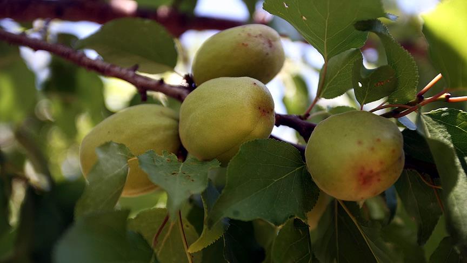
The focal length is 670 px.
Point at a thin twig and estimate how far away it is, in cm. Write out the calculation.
Pixel: (421, 104)
Endpoints: (394, 117), (445, 92)
Apparent span = sqrt((445 - 394)^2 + (117 - 92)^2) = 57 px
Real span: about 2.3 cm
Distance from the camera = focal length * real span / apparent span = 670 * 2.3 / 57 = 27.0 cm
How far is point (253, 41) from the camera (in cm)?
31.4
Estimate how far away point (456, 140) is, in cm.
26.0
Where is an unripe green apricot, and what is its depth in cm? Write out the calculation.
Pixel: (134, 138)
Endpoints: (81, 167), (178, 117)
Apparent span = sqrt((178 - 81)^2 + (167 - 117)^2) = 109 px
Real span: about 4.8 cm
Distance from the camera = focal length * real span / apparent span = 670 * 4.8 / 109 = 29.5 cm
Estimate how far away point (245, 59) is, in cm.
31.2
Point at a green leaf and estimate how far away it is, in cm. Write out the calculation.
Pixel: (266, 184)
Endpoints: (214, 205), (307, 171)
Apparent span = sqrt((307 - 214)^2 + (205 - 171)^2) = 99 px
Real span: about 3.8 cm
Distance from the camera = focal length * real span / apparent span = 670 * 3.8 / 99 = 25.7 cm
